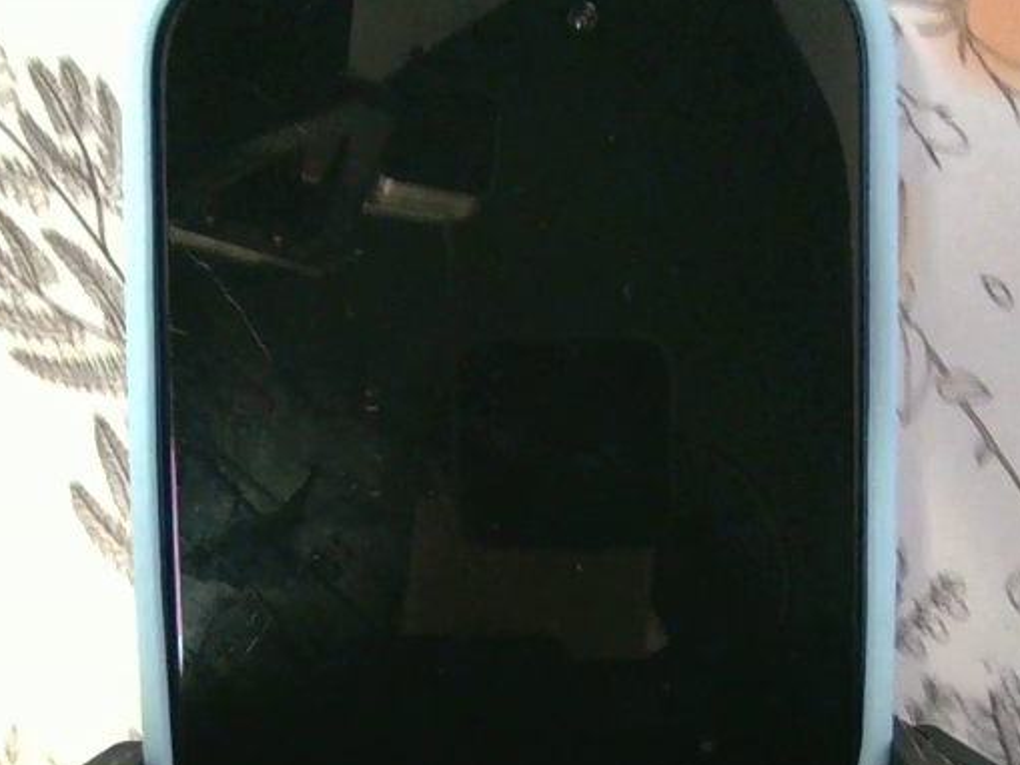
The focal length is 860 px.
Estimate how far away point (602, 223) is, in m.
0.09
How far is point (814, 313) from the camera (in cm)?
8.7
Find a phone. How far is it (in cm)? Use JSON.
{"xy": [512, 213], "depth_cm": 8.7}
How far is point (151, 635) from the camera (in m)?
0.09
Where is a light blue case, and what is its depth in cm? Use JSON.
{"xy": [854, 67], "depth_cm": 8.7}
